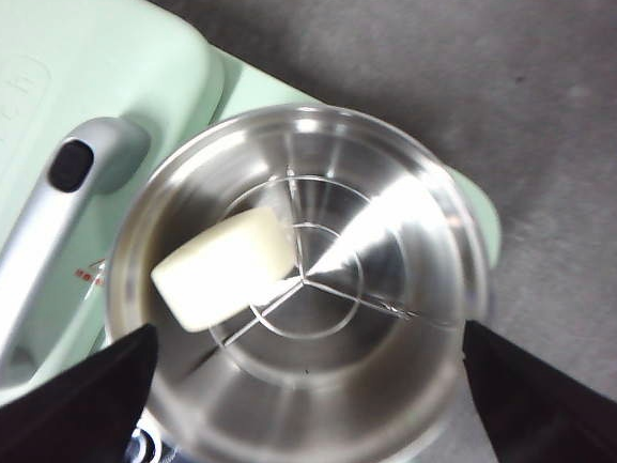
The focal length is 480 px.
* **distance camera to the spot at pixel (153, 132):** 9.7 inches
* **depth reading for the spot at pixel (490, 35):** 12.8 inches
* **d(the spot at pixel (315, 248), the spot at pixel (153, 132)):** 4.0 inches
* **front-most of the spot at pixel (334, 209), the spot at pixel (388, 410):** the spot at pixel (388, 410)
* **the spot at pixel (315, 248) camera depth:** 10.0 inches
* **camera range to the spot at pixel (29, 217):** 8.2 inches
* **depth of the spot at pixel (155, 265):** 8.4 inches
